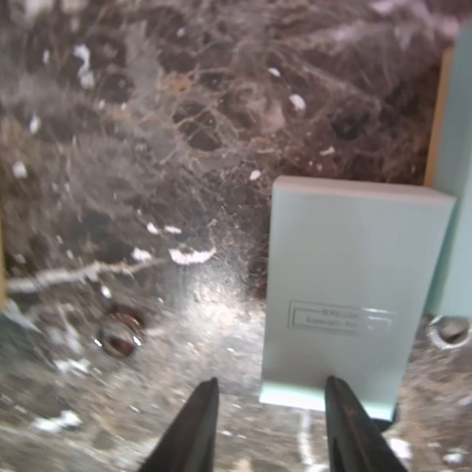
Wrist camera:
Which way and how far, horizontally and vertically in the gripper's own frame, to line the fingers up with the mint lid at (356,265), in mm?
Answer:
Right 26 millimetres / up 46 millimetres
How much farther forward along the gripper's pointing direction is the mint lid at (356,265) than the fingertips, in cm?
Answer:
0.7 centimetres
